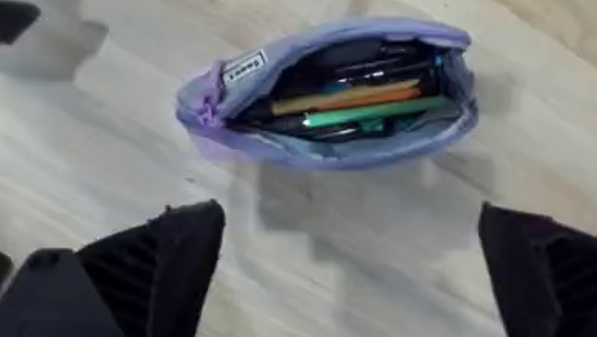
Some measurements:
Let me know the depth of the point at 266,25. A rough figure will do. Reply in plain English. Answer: Measured from the camera, the point at 266,25 is 0.45 metres away.
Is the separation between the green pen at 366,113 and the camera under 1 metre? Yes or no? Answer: yes
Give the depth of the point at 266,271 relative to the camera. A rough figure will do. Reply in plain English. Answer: The point at 266,271 sits 0.48 metres from the camera.
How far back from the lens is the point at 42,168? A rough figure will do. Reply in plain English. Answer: From the lens, the point at 42,168 is about 0.47 metres away.
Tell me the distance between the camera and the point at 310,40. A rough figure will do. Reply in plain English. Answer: In this image, the depth of the point at 310,40 is roughly 0.36 metres.
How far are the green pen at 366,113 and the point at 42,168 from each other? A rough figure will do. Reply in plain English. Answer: distance from the green pen at 366,113 to the point at 42,168 is roughly 0.26 metres
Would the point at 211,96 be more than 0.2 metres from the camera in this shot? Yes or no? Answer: yes
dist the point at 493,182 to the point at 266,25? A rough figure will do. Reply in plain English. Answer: The direct distance between the point at 493,182 and the point at 266,25 works out to 0.23 metres.
